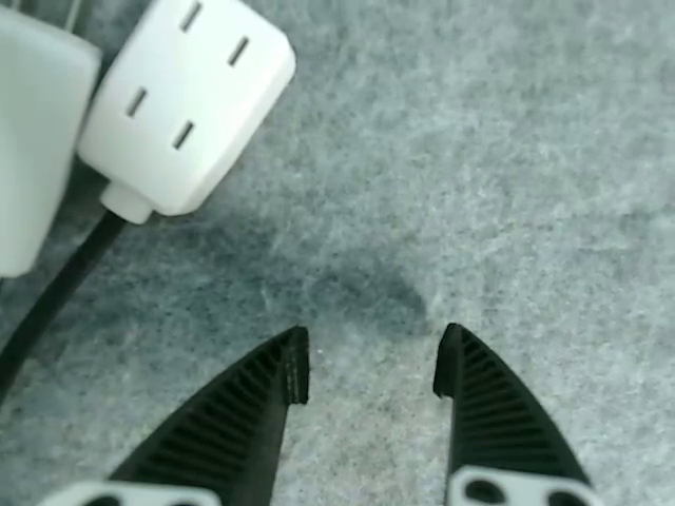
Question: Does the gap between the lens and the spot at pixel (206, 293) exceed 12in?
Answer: nope

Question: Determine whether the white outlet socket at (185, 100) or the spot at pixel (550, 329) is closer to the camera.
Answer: white outlet socket at (185, 100)

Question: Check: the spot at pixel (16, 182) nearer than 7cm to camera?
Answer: nope

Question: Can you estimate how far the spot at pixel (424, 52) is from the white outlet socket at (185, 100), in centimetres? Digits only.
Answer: 6.3

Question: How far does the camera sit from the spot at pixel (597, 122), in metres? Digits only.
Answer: 0.130

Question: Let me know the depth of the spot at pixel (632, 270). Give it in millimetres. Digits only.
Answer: 135

